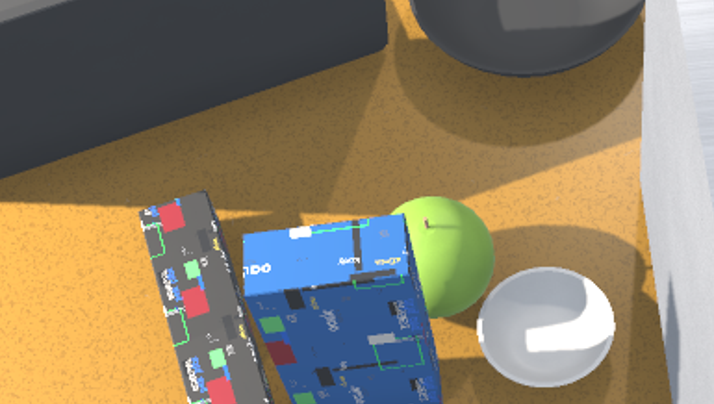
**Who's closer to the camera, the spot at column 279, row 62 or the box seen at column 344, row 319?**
the box seen at column 344, row 319

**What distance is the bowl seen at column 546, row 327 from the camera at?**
35.0 in

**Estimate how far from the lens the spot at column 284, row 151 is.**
39.4 in

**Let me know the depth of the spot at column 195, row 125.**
40.4 in

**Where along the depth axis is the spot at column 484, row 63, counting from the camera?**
39.3 in

